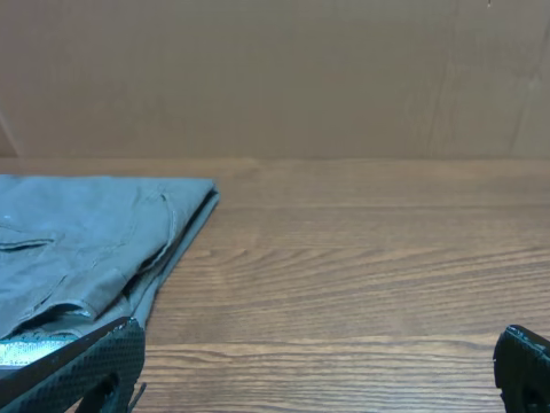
From the end effector fingertips to the gray cloth near (73, 242) it is 338 millimeters.
